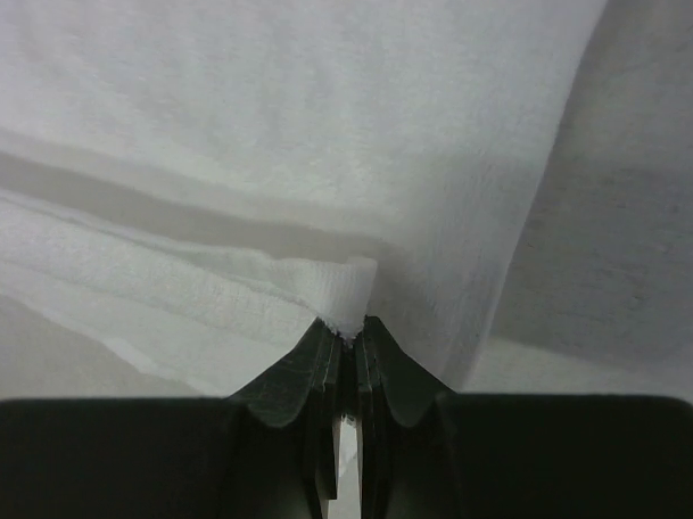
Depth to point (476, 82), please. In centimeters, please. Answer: approx. 11.3 centimeters
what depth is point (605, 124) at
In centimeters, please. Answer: approx. 10.6 centimeters
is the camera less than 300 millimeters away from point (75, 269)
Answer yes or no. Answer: yes
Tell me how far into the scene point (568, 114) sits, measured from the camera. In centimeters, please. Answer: approx. 10.8 centimeters
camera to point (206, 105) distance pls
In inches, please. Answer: approx. 5.8 inches
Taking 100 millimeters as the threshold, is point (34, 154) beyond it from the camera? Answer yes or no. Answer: yes
